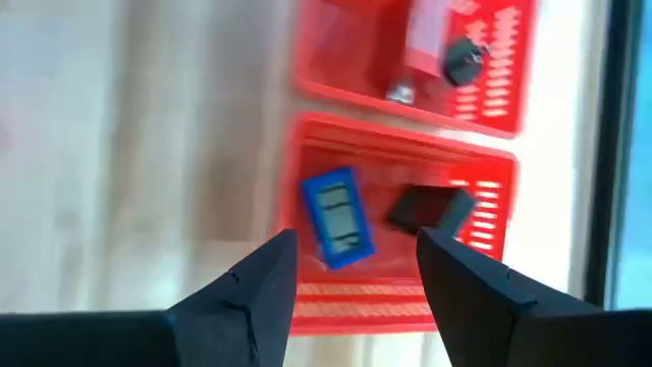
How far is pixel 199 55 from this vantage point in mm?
199

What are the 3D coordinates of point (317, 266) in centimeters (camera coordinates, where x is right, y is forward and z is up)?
(-1.0, 22.5, -5.7)

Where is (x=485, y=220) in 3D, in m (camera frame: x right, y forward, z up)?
(0.105, 0.225, -0.026)

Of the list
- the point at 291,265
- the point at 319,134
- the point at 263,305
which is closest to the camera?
the point at 263,305

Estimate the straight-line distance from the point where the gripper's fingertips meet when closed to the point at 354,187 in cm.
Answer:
11.0

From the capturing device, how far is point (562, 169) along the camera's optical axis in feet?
1.009

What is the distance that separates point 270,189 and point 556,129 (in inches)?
10.60

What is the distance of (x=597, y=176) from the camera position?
1.047 feet

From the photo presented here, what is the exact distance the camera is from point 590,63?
1.037ft

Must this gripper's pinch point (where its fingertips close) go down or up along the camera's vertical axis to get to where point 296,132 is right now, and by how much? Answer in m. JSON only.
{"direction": "up", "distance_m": 0.044}

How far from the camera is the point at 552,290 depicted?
6.6 centimetres

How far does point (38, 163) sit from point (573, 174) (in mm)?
411

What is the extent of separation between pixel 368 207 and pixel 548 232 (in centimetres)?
18.9

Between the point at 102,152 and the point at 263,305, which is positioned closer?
the point at 263,305

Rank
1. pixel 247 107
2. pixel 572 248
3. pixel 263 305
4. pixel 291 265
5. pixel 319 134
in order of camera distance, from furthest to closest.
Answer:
pixel 572 248 → pixel 247 107 → pixel 319 134 → pixel 291 265 → pixel 263 305

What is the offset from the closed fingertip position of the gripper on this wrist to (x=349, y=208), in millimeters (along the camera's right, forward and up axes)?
(1, 110, 1)

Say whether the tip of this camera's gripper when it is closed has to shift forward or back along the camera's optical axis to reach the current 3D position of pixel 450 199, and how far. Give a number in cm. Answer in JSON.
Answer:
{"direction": "forward", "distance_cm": 8.2}

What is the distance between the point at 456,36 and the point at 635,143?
0.216 m

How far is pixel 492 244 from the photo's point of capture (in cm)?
21.9

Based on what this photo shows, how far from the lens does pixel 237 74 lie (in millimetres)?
207

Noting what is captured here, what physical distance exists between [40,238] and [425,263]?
0.656 ft

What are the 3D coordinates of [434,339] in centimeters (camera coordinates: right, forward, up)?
(8.2, 26.2, -12.6)

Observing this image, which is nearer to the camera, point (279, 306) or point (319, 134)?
point (279, 306)

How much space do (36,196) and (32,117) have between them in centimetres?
4.2

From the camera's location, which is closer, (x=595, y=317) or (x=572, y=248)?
(x=595, y=317)

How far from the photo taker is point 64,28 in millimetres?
176

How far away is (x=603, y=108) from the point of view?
1.046 feet
